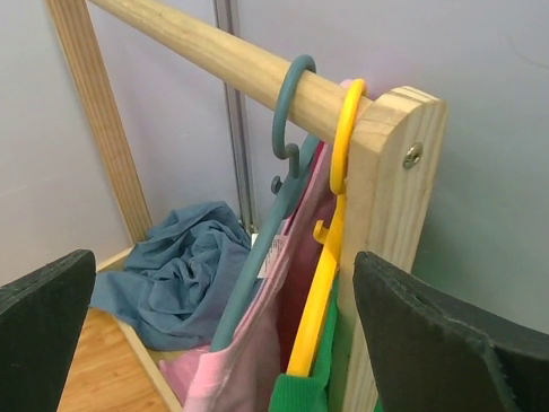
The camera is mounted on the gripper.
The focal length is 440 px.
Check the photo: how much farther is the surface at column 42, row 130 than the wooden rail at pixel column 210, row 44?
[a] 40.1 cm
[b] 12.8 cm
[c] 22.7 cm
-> a
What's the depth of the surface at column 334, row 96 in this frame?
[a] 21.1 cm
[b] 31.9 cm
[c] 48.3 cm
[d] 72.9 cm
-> a
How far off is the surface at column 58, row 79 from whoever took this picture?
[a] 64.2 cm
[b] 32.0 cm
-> a
